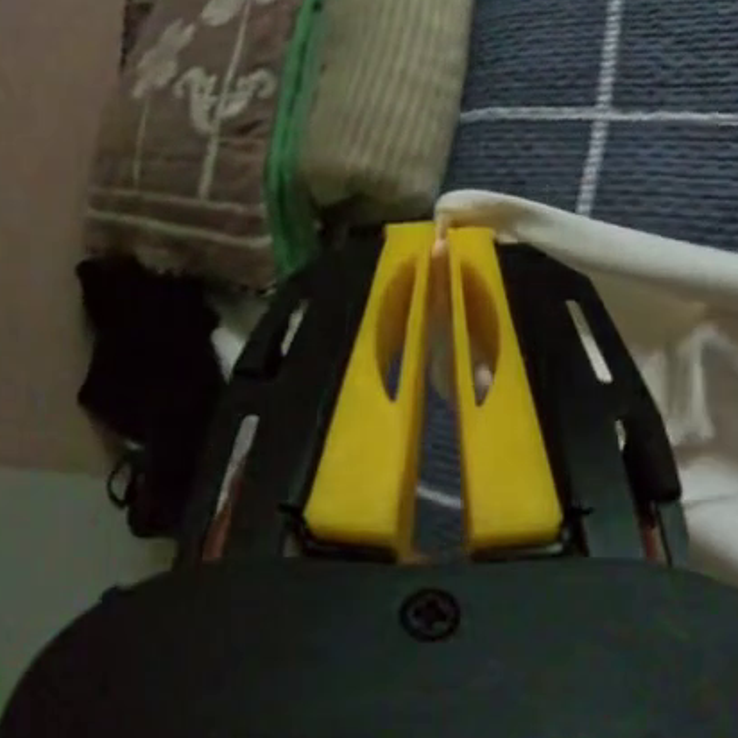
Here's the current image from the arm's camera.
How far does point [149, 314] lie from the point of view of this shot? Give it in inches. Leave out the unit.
19.4

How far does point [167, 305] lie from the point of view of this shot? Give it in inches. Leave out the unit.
18.9

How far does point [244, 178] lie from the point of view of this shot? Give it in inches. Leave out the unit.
15.2

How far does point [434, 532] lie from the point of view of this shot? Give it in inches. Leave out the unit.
15.2

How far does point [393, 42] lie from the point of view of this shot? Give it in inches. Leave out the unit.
13.1

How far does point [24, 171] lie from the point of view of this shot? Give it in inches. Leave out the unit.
20.2

